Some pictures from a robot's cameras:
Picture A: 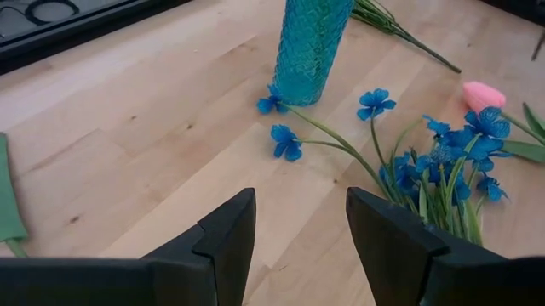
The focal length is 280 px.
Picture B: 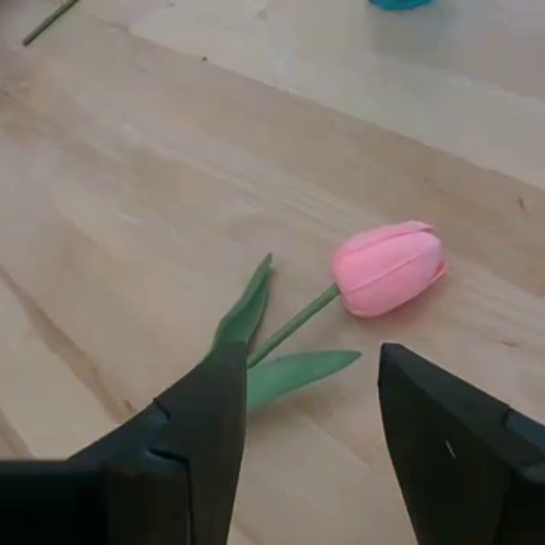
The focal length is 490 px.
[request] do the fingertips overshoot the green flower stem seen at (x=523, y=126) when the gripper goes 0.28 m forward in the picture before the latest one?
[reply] yep
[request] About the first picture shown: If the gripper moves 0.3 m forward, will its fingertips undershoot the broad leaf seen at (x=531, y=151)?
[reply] nope
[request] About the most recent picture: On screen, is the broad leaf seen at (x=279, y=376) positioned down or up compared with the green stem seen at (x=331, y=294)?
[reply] down
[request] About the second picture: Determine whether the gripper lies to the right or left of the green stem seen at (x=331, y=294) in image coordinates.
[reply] left
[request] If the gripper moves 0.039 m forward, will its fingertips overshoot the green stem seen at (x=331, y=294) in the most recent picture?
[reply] nope
